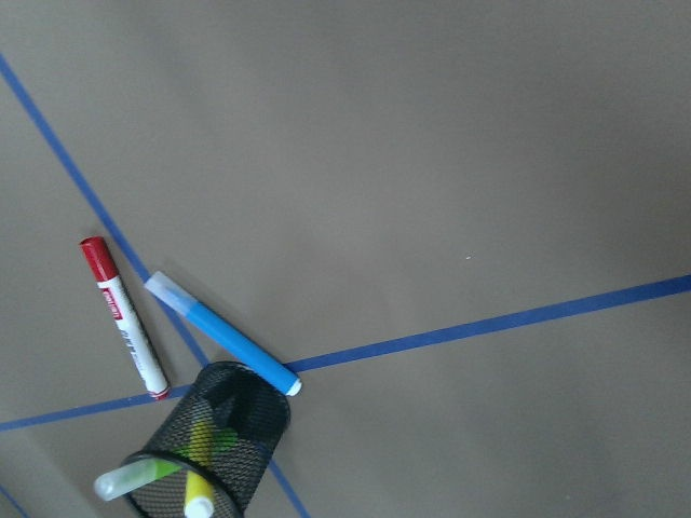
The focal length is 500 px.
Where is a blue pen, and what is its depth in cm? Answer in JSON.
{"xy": [159, 285], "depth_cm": 35.6}
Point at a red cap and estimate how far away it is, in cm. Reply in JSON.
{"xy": [94, 248], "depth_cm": 35.5}
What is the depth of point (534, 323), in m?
0.299
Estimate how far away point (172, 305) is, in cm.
35.7
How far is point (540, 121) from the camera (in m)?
0.247
